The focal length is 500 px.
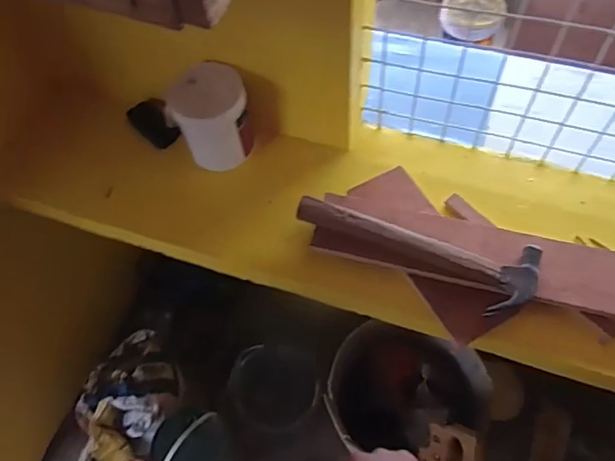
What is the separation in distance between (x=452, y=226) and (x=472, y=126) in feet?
0.58

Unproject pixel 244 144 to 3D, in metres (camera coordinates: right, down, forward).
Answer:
(-0.105, -0.144, 0.850)

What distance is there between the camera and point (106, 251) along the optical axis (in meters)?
1.33

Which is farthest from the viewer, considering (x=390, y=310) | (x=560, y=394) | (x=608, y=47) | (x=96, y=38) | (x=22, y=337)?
(x=560, y=394)

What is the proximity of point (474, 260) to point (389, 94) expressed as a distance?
30.5 centimetres

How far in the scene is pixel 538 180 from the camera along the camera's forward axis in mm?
824

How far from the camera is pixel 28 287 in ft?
3.61

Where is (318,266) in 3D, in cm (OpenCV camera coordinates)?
(1.8, 5.8, 80.7)

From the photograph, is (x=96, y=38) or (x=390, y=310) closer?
(x=390, y=310)

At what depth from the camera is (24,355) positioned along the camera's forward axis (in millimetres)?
1156

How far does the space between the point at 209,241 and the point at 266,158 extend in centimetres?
17.0

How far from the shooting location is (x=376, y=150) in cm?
87.2

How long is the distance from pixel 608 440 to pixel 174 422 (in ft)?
3.42

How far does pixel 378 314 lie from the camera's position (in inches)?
29.96

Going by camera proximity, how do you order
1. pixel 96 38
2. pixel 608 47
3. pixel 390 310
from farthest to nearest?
pixel 96 38 → pixel 390 310 → pixel 608 47

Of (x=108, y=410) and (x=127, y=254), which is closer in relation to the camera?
(x=108, y=410)

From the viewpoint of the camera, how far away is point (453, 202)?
0.80 meters

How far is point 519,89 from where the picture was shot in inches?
28.69

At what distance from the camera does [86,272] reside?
127.1 cm

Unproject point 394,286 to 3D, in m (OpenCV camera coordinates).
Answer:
(0.130, 0.084, 0.756)

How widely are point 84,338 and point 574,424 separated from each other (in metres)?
1.28

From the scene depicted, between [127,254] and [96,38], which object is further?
[127,254]

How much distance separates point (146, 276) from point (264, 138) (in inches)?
31.34
